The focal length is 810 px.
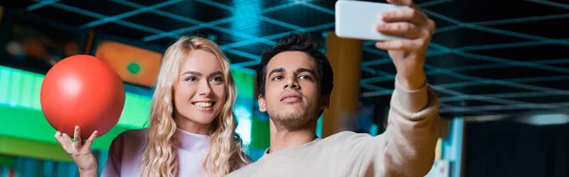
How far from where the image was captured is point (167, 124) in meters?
2.82

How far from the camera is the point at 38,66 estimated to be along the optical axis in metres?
6.80

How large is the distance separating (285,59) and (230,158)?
0.63 m

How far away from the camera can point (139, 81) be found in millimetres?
7445

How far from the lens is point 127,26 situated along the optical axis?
704cm

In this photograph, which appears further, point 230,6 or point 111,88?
point 230,6

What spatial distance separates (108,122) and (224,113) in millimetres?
425

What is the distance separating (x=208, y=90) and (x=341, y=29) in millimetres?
1349

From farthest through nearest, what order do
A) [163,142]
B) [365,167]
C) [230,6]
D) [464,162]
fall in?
[464,162], [230,6], [163,142], [365,167]

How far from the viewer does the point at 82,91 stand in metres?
2.81

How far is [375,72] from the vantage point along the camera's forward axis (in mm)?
8461

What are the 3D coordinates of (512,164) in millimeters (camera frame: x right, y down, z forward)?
(3105, 1026, 10969)

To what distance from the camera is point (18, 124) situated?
6.56 meters

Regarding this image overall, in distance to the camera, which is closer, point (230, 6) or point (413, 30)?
point (413, 30)

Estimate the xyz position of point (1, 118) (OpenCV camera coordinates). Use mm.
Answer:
(-2276, 240, 6477)

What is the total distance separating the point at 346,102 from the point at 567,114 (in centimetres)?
502

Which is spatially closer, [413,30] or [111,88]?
[413,30]

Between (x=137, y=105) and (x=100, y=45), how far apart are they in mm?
638

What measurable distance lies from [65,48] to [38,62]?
1.01 feet

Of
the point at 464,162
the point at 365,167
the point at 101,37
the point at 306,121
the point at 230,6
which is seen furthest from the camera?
the point at 464,162

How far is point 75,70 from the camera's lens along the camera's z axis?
2873mm

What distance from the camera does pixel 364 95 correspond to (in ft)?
32.1

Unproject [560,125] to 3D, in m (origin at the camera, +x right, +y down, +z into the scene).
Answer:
(3.55, 0.47, 10.34)
